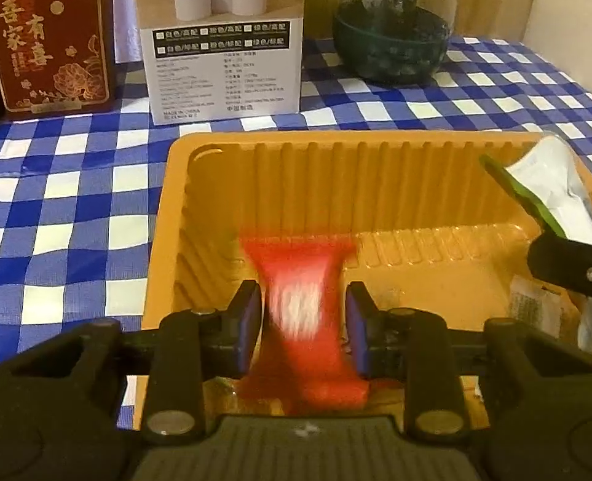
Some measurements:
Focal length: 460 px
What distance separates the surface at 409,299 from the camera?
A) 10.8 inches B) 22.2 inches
A) 10.8 inches
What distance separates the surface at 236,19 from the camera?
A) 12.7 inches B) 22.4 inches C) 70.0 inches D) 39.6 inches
A) 12.7 inches
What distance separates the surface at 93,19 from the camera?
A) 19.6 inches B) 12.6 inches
B) 12.6 inches
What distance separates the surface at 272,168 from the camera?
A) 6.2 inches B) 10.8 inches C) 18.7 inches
B) 10.8 inches
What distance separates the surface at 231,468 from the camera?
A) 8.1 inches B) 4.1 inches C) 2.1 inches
C) 2.1 inches
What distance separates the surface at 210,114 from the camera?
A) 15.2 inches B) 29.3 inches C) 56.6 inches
A) 15.2 inches
